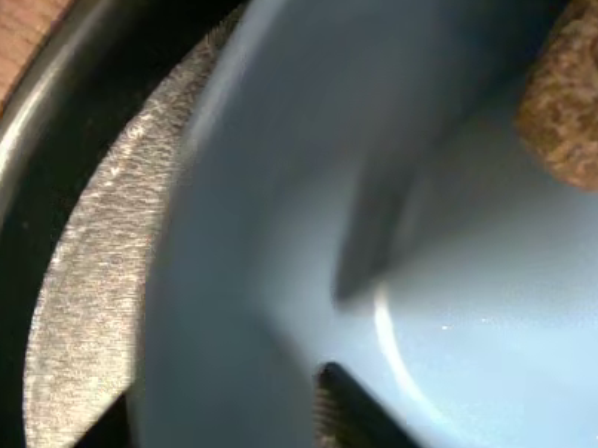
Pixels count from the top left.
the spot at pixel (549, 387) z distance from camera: 12.7 centimeters
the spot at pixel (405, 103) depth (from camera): 9.0 centimeters
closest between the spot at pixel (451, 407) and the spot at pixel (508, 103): the spot at pixel (508, 103)
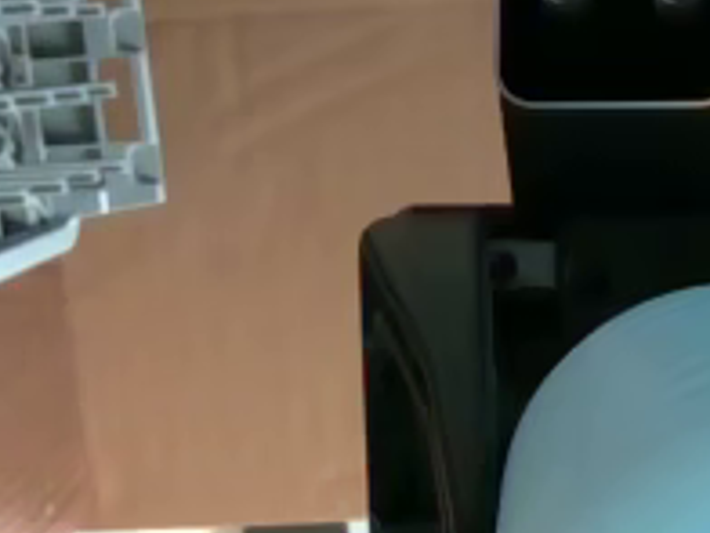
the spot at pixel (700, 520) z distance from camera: 8.2 centimeters
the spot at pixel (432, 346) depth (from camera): 17.4 centimeters
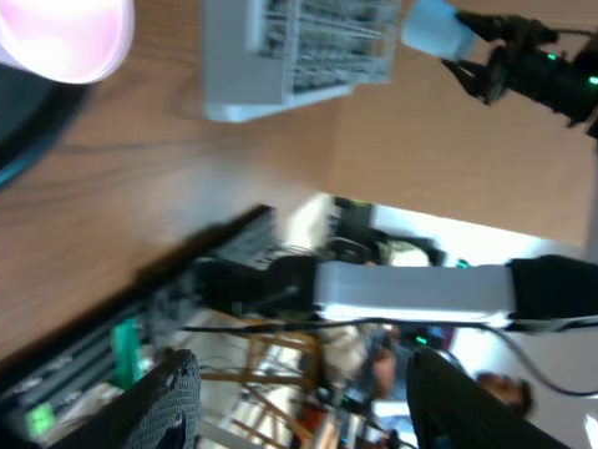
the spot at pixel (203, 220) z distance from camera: 50.8 centimeters
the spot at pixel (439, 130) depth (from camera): 85.2 centimeters
